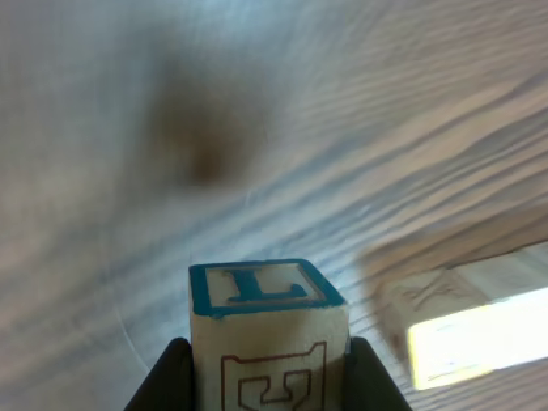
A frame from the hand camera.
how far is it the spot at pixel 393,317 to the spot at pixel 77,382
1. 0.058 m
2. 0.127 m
2
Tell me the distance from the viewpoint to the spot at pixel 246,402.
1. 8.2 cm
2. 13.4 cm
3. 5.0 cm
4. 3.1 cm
1
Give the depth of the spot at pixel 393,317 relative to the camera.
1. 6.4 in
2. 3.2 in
1
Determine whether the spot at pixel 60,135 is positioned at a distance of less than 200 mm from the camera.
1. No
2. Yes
2
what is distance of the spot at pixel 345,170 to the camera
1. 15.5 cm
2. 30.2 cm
1
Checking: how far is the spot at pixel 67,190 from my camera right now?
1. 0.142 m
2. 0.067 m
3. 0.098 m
1
